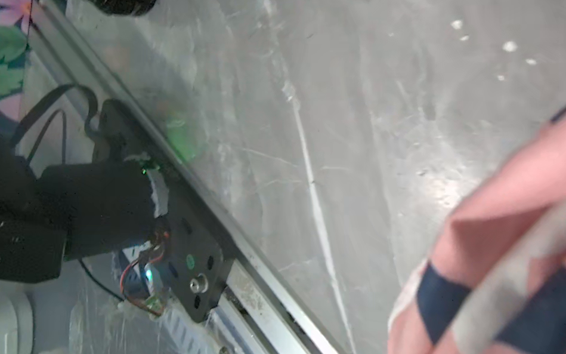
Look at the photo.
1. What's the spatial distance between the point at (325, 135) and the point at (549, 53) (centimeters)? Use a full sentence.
The actual distance between the point at (325, 135) and the point at (549, 53) is close to 12.7 cm.
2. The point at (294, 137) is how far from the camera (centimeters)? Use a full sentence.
The camera sees the point at (294, 137) at a depth of 25.2 cm.
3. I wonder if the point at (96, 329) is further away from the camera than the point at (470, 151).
yes
